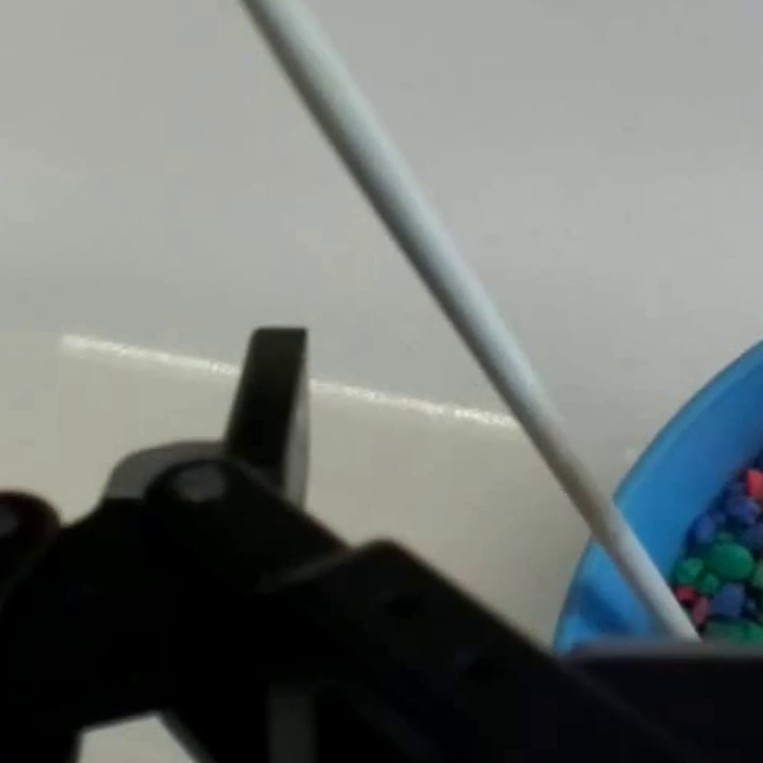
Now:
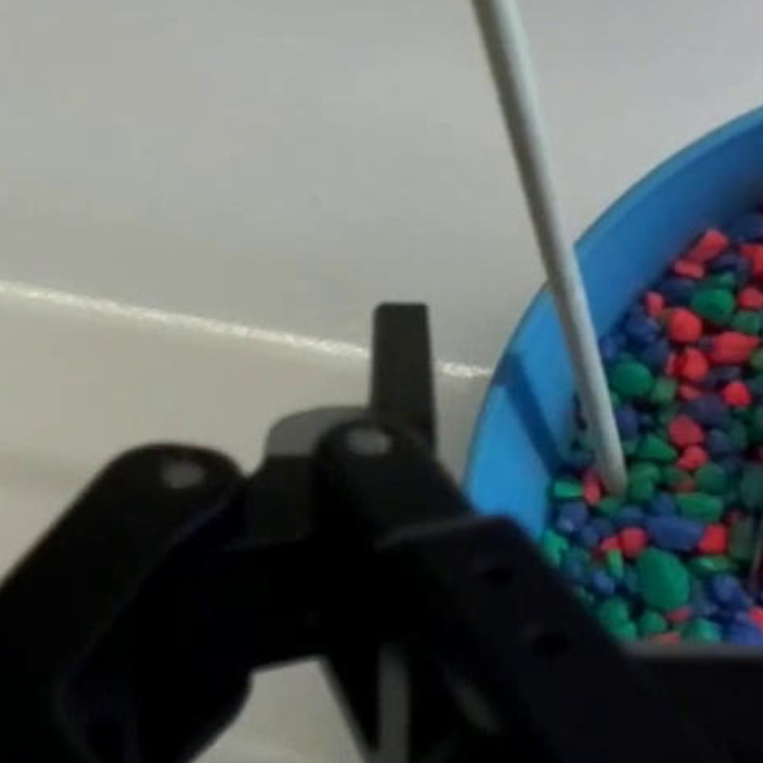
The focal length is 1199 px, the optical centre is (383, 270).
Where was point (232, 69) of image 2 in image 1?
[327, 215]
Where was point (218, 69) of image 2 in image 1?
[313, 215]
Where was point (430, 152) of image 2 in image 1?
[525, 301]
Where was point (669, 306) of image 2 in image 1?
out of view
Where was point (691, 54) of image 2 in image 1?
out of view
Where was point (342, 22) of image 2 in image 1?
[435, 167]
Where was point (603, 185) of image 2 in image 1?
[707, 337]
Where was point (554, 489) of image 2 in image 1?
hidden
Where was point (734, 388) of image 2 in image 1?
out of view
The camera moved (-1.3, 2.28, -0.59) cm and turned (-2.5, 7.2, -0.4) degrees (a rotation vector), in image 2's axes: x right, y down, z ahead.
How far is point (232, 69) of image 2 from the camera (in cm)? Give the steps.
Match in image 1: (327, 215)
Lens distortion: small
Corrected for the turn = (327, 215) rotated by (2.5, -7.2, 0.4) degrees = (174, 160)
Disparity in y = 160 - 69 = 91 px
Pixels from centre = 160 - 270 = -110 px
Depth = (focal length * move down - pixels from centre * move ahead) / disparity = (1199 * 2.28 - (-110) * (-0.59)) / 91 = (2733.72 - 64.9) / 91 = 2668.82 / 91 = 29.3 cm
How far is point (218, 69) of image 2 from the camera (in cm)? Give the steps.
Match in image 1: (313, 215)
Lens distortion: small
Corrected for the turn = (313, 215) rotated by (2.5, -7.2, 0.4) degrees = (160, 160)
Disparity in y = 160 - 69 = 91 px
Pixels from centre = 160 - 270 = -110 px
Depth = (focal length * move down - pixels from centre * move ahead) / disparity = (1199 * 2.28 - (-110) * (-0.59)) / 91 = (2733.72 - 64.9) / 91 = 2668.82 / 91 = 29.3 cm
